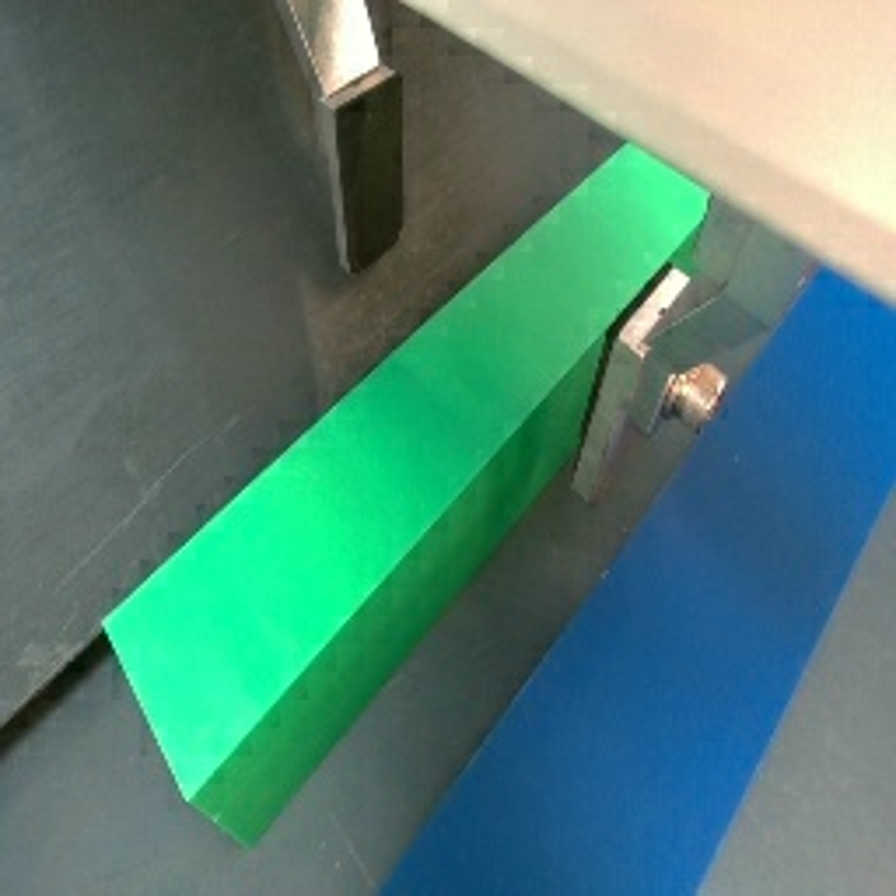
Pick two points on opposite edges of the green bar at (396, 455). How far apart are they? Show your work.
Physical size ≈ 5.3 cm
Edges: (335, 406), (498, 539)
Size in the image = √((498 - 335)² + (539 - 406)²) = 210 px
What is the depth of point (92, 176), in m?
0.138
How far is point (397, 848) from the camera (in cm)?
12.5
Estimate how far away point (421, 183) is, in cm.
18.8
